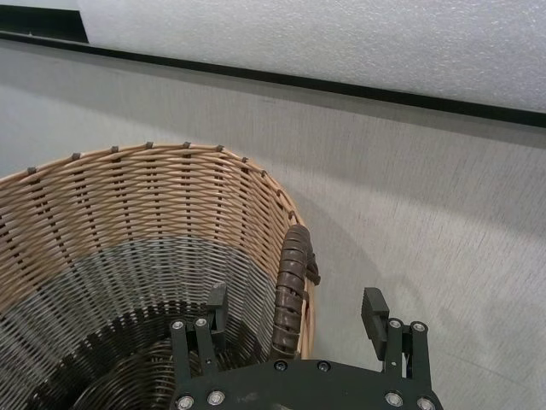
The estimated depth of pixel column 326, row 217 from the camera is 0.476 meters.
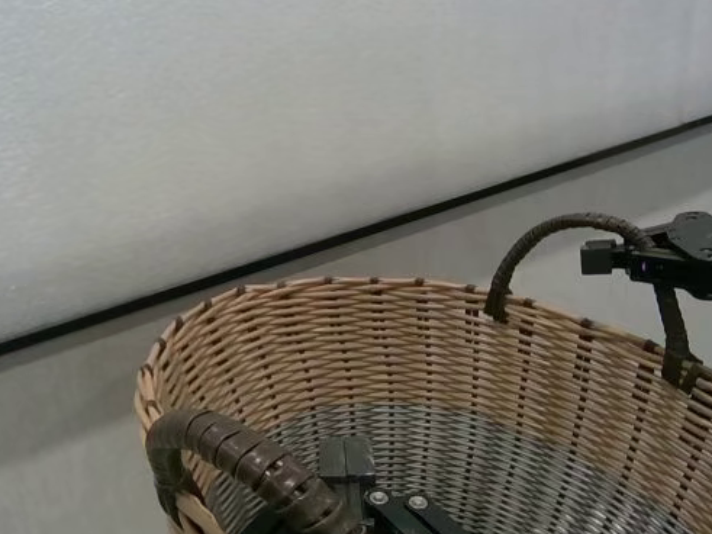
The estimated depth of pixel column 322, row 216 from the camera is 0.572 meters.
